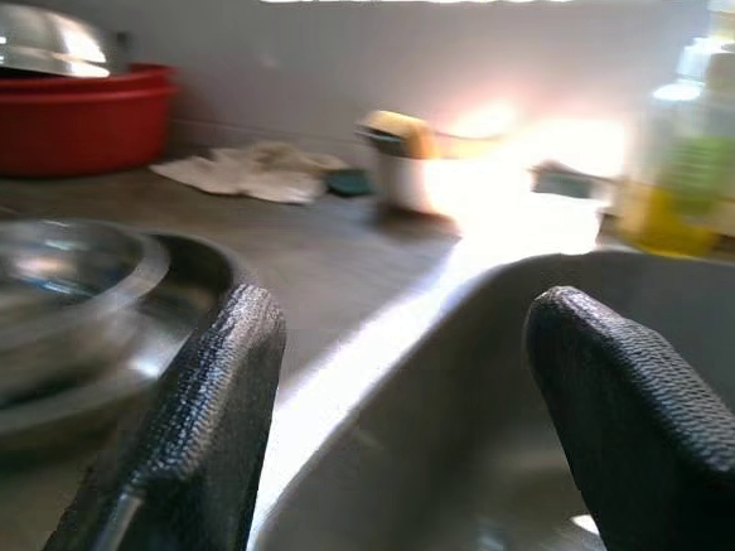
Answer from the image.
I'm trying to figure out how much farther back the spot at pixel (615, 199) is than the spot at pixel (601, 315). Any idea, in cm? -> about 37.2 cm
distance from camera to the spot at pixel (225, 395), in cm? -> about 6.6 cm
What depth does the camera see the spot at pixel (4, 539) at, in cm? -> about 15.9 cm
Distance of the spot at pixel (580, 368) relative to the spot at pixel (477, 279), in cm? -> about 28.0 cm
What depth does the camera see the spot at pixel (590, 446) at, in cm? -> about 7.9 cm
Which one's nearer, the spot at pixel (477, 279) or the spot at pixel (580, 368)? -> the spot at pixel (580, 368)
